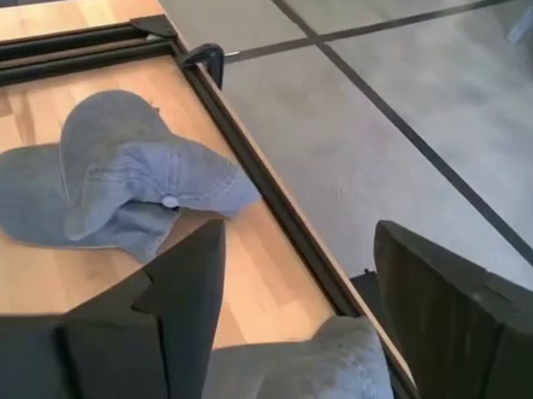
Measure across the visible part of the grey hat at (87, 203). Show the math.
Actual span ~ 19.9 cm
Opposite edges: (28, 242), (185, 140)
Span in pixels = sqrt((185 - 28)**2 + (242 - 140)**2) = 187 px
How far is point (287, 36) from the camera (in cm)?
230.2
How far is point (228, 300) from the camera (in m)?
0.41
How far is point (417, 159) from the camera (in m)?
1.86
